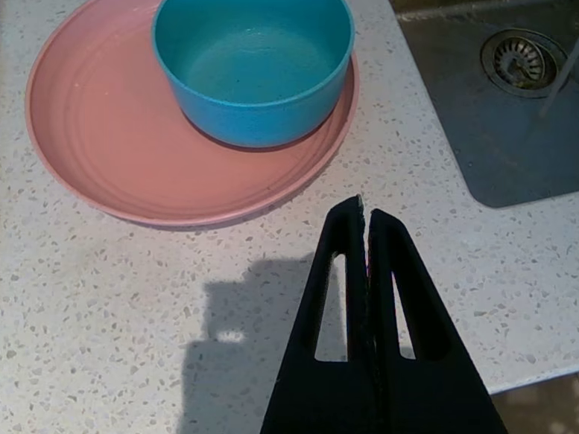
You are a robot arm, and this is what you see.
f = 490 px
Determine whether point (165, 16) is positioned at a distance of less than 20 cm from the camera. no
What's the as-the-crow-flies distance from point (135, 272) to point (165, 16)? 14.7 cm
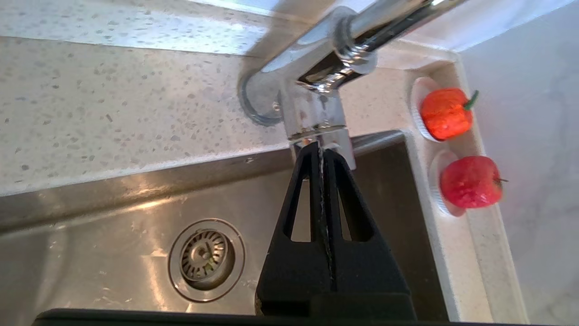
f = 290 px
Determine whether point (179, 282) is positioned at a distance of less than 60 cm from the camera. yes
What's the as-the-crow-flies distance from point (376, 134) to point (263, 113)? 20.5 cm
